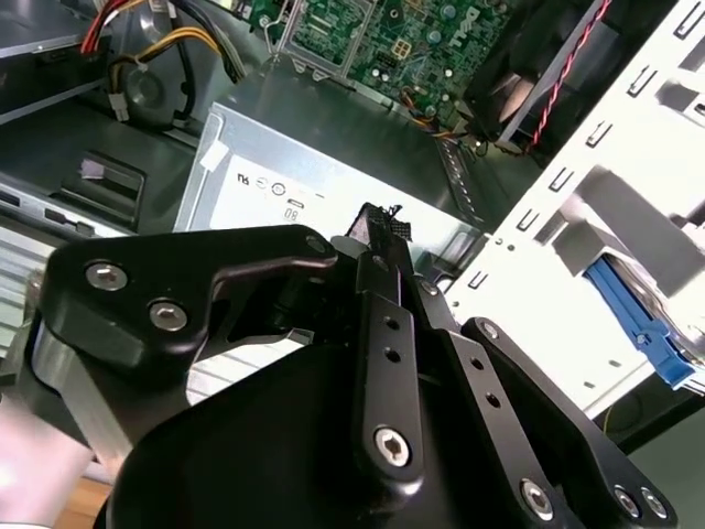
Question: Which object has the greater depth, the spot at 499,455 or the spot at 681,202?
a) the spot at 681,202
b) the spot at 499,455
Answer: a

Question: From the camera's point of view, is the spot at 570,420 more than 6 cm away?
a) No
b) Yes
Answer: b

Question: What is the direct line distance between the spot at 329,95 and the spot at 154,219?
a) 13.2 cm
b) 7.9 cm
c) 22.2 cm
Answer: a

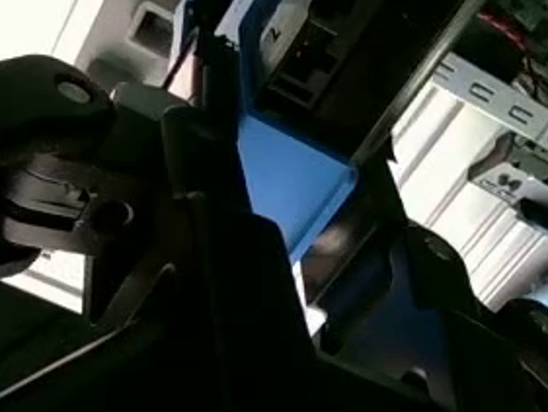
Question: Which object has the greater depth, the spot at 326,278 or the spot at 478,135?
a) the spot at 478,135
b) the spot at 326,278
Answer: a

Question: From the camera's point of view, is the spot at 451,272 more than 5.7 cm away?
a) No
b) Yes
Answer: b

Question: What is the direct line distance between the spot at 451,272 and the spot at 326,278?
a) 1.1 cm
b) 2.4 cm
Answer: b

